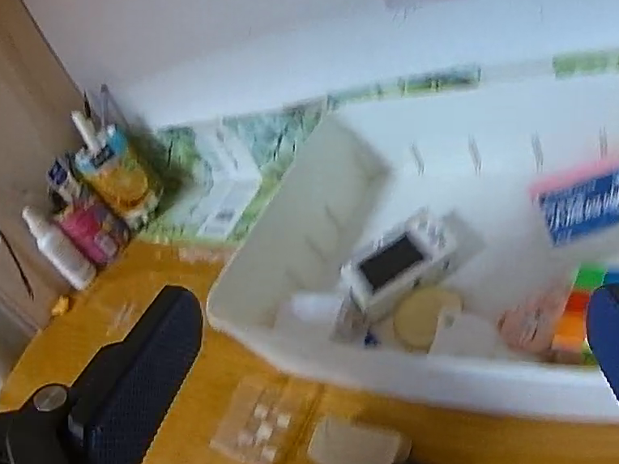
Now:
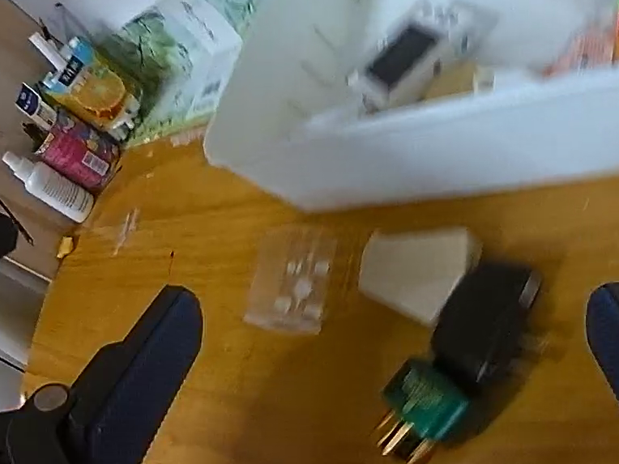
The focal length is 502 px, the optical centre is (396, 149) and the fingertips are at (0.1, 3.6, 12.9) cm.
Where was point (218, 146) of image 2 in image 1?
[218, 308]
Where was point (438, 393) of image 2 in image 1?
out of view
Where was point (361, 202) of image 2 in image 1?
[324, 379]
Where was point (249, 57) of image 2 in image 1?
[264, 224]
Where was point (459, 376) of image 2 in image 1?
out of view
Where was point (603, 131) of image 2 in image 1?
[522, 396]
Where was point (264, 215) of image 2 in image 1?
[244, 358]
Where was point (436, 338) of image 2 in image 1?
out of view
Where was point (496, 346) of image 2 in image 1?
out of view
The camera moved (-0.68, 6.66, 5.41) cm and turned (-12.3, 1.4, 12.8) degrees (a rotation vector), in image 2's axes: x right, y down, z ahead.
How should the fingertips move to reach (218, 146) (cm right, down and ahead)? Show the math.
In image 1: (218, 308)
Lens distortion: too large to triangulate
Estimated depth ≈ 28.5 cm
Right of the camera ≈ -10.6 cm
Down from the camera ≈ -0.1 cm
Offset = (right, down, depth) − fingertips = (-10.6, -0.1, 28.5) − (0.1, 3.6, 12.9) = (-10.7, -3.7, 15.6) cm
Would the fingertips close on that exact spot? no
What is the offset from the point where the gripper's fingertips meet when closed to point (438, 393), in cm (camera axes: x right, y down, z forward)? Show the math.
In image 1: out of view, so can't triangulate
Estimated depth ≈ 18.3 cm
Right of the camera ≈ 1.7 cm
Down from the camera ≈ 9.8 cm
Offset = (right, down, depth) − fingertips = (1.7, 9.8, 18.3) − (0.1, 3.6, 12.9) = (1.6, 6.2, 5.4) cm
Would the fingertips close on that exact spot? no
